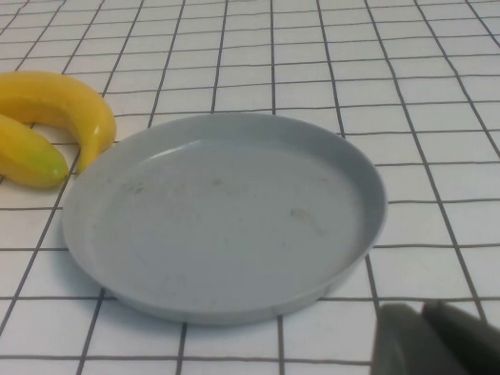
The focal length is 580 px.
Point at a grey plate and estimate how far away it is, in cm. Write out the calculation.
Pixel: (221, 215)
Edge pixels: (63, 218), (385, 218)
Size in the image = 385 - 63 = 322 px
Actual size ≈ 18.4 cm
Depth = focal length · actual size / size in the image = 580 · 18.4 / 322 = 33.1 cm
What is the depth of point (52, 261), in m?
0.340
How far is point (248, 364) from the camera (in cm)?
27.4
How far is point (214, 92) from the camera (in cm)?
48.1
